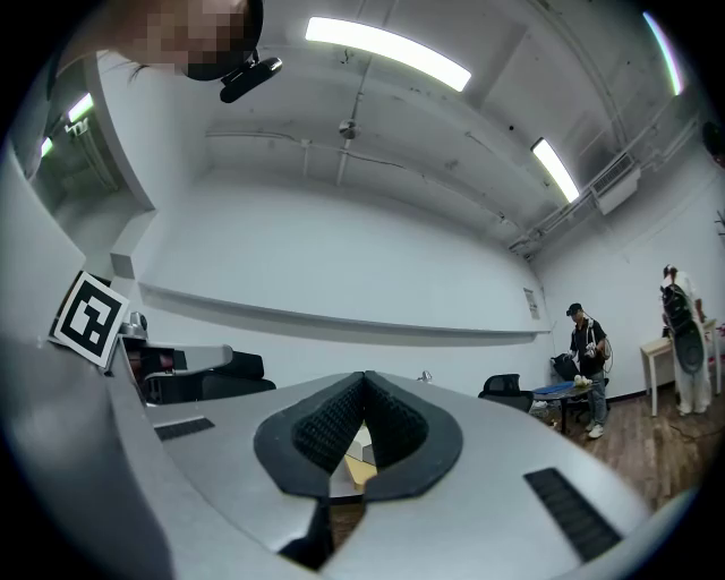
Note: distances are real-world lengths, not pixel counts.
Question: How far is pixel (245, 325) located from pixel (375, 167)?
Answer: I get 207.6 centimetres.

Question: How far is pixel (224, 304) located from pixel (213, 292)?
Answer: I get 12.5 centimetres.

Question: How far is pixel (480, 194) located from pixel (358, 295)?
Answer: I get 242.4 centimetres.

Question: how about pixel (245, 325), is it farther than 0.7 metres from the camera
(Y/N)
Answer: Y.

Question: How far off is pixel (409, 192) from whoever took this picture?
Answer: 201.6 centimetres from the camera.

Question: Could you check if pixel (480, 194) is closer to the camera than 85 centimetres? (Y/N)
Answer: N.

